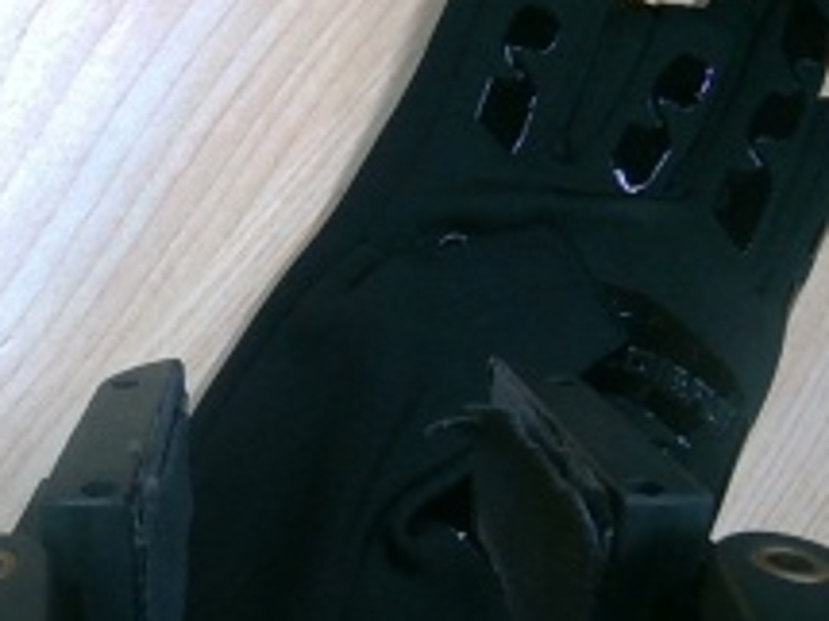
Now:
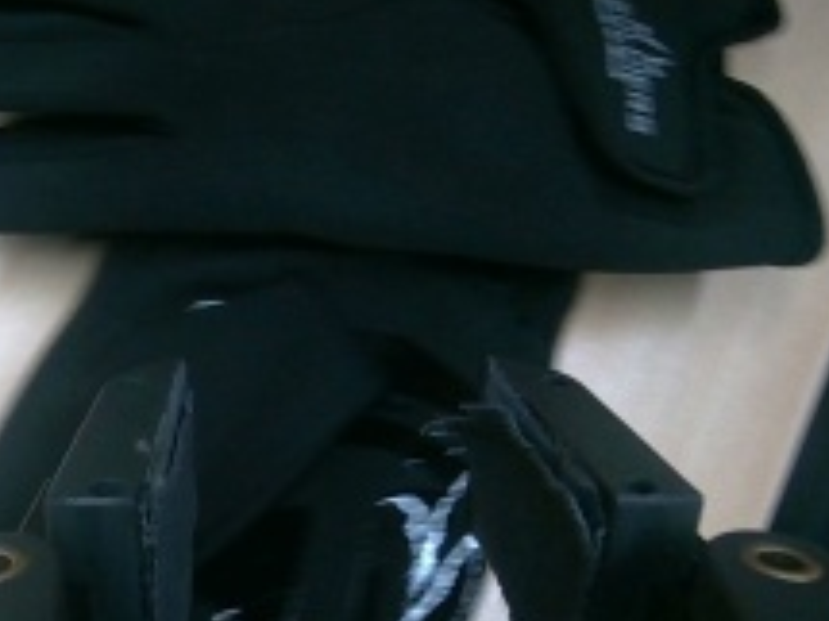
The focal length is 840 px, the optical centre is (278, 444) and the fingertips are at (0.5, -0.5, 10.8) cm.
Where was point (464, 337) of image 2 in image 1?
[707, 299]
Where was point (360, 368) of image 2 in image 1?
[598, 318]
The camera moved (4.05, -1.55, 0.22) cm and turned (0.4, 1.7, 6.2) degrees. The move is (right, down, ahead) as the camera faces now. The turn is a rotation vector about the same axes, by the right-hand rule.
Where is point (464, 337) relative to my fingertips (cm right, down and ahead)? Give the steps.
Match in image 1: (707, 299)
Lens distortion: small
With the camera's turn undone = (707, 299) rotated by (-0.4, -1.7, -6.2) degrees = (658, 264)
Disparity in x = 658 - 464 = 194 px
Pixels from centre = 658 - 278 = 380 px
Depth = (focal length × move right - pixels from centre × move ahead) / disparity = (840 × 4.05 - 380 × 0.22) / 194 = (3402 - 83.6) / 194 = 3318.4 / 194 = 17.1 cm
Right of the camera = (x - centre x) × depth / focal length = (464 - 278) × 17.1 / 840 = 3.8 cm
Down from the camera = (y - centre y) × depth / focal length = (337 - 444) × 17.1 / 840 = -2.2 cm
From the fingertips = (right, down, depth) - fingertips = (3.8, -2.2, 17.1) - (0.5, -0.5, 10.8) = (3.3, -1.7, 6.3) cm
Between the fingers? no
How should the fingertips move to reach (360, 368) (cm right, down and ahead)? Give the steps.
Match in image 1: (598, 318)
Lens distortion: small
With the camera's turn undone = (598, 318) rotated by (-0.4, -1.7, -6.2) degrees = (555, 293)
Disparity in x = 555 - 360 = 195 px
Pixels from centre = 555 - 278 = 277 px
Depth = (focal length × move right - pixels from centre × move ahead) / disparity = (840 × 4.05 - 277 × 0.22) / 195 = (3402 - 60.94) / 195 = 3341.06 / 195 = 17.1 cm
Right of the camera = (x - centre x) × depth / focal length = (360 - 278) × 17.1 / 840 = 1.7 cm
Down from the camera = (y - centre y) × depth / focal length = (368 - 444) × 17.1 / 840 = -1.5 cm
From the fingertips = (right, down, depth) - fingertips = (1.7, -1.5, 17.1) - (0.5, -0.5, 10.8) = (1.2, -1.0, 6.3) cm
Between the fingers? no
